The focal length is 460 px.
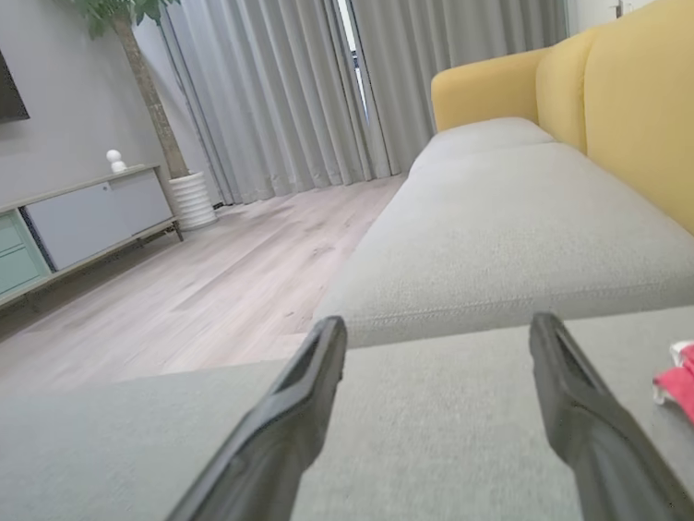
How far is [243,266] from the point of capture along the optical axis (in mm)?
2219

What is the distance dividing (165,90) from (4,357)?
2.506 m

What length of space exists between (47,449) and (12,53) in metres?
2.982

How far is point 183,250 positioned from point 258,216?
612 mm

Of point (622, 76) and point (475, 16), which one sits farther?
point (475, 16)

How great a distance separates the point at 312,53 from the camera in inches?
139.47

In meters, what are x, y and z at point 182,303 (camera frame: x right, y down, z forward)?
(-0.639, 0.174, 1.934)

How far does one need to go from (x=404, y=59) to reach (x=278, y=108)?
1.050 m

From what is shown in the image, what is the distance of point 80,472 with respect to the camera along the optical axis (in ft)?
1.166

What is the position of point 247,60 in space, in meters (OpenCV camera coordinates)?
(-0.721, -1.491, 3.698)

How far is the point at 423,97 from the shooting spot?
3.421m

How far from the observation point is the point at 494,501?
216 millimetres

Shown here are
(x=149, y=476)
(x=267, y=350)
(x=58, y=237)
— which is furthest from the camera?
(x=58, y=237)

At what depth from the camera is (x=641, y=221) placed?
602mm

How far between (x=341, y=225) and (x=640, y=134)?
5.834 ft

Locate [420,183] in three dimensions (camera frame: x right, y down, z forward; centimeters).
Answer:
(18.9, -19.8, 117.6)

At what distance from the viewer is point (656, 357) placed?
29.2 cm

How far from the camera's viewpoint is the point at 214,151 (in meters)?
4.009

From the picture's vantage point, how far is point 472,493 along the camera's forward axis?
0.225 meters

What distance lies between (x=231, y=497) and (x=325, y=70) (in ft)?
12.388

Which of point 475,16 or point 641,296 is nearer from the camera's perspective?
point 641,296

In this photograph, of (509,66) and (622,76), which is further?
(509,66)

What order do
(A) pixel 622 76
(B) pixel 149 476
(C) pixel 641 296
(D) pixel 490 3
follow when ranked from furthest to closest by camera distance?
(D) pixel 490 3
(A) pixel 622 76
(C) pixel 641 296
(B) pixel 149 476
